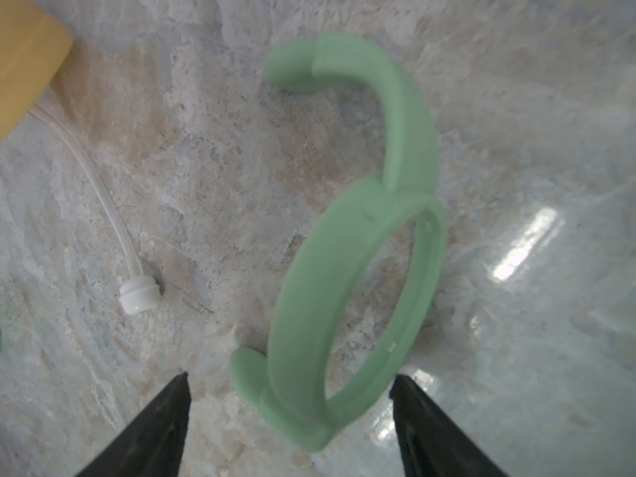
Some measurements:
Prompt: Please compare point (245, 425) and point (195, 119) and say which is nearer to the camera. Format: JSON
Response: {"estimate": "point (195, 119)"}

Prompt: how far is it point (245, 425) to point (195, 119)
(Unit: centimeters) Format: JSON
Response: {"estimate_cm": 14.9}

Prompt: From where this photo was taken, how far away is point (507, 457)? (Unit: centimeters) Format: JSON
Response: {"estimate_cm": 10.7}

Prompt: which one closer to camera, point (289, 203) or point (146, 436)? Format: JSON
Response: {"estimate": "point (146, 436)"}

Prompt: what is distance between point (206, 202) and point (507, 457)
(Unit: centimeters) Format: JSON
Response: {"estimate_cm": 15.6}

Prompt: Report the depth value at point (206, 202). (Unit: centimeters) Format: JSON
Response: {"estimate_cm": 12.2}

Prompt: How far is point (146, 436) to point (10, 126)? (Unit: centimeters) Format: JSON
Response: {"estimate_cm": 12.5}

